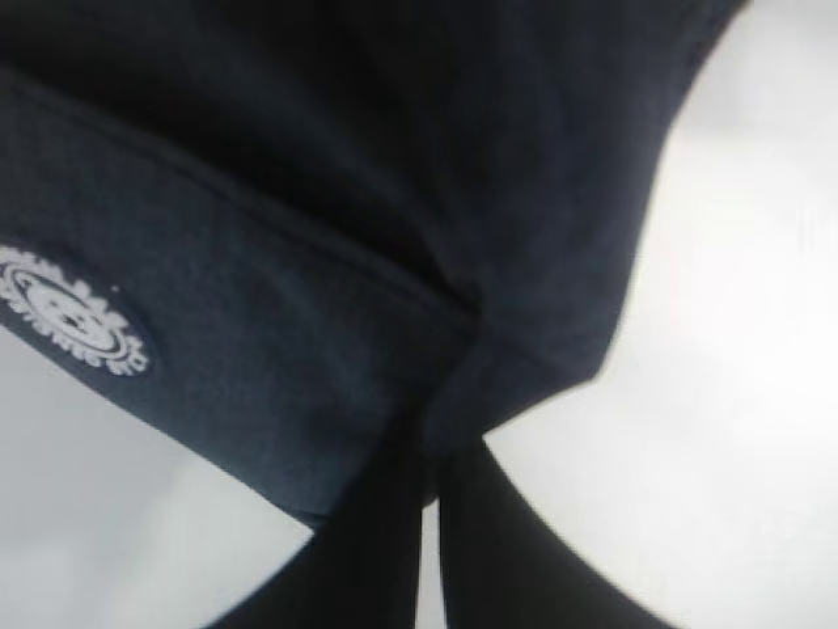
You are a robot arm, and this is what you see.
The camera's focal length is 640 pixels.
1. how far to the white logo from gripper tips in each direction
Relative to the gripper's fingertips, the white logo is positioned 67 millimetres to the left, 30 millimetres up and 9 millimetres forward.
